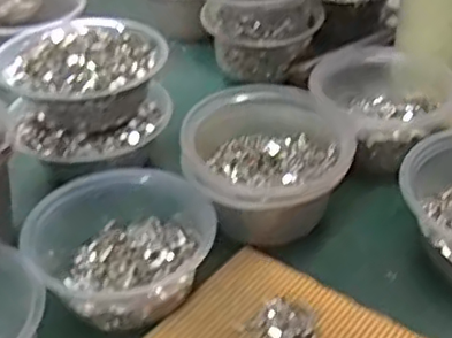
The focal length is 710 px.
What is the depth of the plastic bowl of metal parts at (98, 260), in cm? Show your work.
Endpoints: (19, 241), (214, 241)
Actual span ~ 12.5 cm
Span in pixels = 214 - 19 = 195 px
Distance from the camera = focal length * actual span / span in pixels = 710 * 12.5 / 195 = 45.5 cm
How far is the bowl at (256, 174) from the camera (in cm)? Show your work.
Endpoints: (180, 155), (355, 155)
Actual span ~ 12.3 cm
Span in pixels = 355 - 180 = 175 px
Distance from the camera = focal length * actual span / span in pixels = 710 * 12.3 / 175 = 49.9 cm
